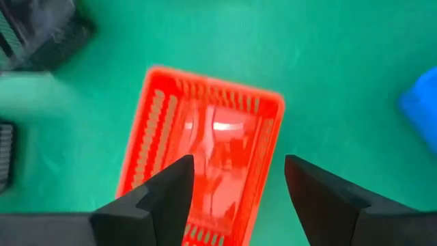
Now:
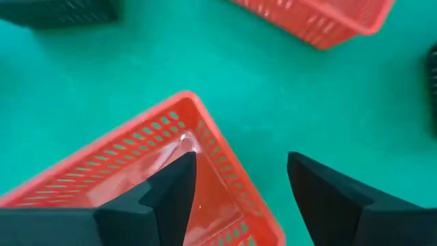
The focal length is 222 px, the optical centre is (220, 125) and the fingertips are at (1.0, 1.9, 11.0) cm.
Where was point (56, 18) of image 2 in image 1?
[58, 56]
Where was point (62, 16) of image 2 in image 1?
[61, 50]
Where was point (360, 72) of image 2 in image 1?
out of view
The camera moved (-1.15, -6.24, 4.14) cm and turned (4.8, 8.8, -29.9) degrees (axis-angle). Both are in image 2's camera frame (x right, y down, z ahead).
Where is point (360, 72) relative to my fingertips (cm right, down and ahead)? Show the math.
Match in image 1: out of view, so can't triangulate
Estimated depth ≈ 21.2 cm
Right of the camera = (x − centre x) × depth / focal length = (360 − 220) × 21.2 / 222 = 13.4 cm
Down from the camera = (y − centre y) × depth / focal length = (72 − 125) × 21.2 / 222 = -5.1 cm
From the fingertips = (right, down, depth) − fingertips = (13.4, -5.1, 21.2) − (1.0, 1.9, 11.0) = (12.4, -7.0, 10.2) cm
Between the fingers? no
